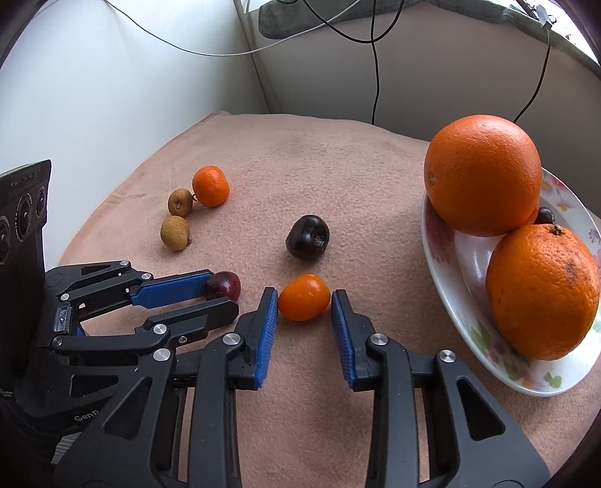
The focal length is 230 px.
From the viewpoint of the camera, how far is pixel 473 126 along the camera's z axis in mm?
76

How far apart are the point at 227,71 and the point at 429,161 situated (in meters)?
0.44

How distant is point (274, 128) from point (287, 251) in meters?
0.18

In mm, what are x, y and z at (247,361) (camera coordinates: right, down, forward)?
(-19, 43, 70)

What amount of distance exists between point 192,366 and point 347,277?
0.10m

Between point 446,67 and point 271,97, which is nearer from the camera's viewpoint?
point 446,67

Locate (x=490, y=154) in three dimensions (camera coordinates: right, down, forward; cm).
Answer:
(8.1, -3.6, 7.0)

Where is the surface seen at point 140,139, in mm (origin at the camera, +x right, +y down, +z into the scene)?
(-258, -156, 279)

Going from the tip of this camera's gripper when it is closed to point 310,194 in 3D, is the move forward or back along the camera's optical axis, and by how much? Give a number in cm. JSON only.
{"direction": "forward", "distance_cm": 5.2}

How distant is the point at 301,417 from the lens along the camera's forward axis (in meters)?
0.09

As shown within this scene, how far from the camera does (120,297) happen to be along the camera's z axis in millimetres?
110

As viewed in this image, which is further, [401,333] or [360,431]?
[401,333]

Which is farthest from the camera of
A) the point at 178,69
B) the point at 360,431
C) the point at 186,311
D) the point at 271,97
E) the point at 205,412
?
the point at 271,97

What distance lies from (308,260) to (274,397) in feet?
0.28

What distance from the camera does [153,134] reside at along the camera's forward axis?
296 millimetres

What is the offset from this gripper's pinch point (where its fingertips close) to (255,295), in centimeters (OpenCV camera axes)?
(-3.0, 0.0, 1.0)

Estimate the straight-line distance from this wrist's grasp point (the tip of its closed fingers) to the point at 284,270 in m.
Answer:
0.03

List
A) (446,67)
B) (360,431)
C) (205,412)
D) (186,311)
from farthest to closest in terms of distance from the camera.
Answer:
(446,67) > (186,311) > (360,431) > (205,412)

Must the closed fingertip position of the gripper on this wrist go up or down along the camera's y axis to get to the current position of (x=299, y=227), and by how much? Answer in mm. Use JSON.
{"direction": "up", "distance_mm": 42}

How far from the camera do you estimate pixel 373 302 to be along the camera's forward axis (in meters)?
0.12

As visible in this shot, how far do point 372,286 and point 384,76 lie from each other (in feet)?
1.08

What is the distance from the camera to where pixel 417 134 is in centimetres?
32.5

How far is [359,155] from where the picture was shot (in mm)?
201

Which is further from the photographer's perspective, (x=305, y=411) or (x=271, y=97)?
(x=271, y=97)

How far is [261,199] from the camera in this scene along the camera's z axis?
0.618 feet

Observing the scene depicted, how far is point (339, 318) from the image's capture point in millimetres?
97

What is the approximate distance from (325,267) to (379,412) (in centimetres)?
9.8
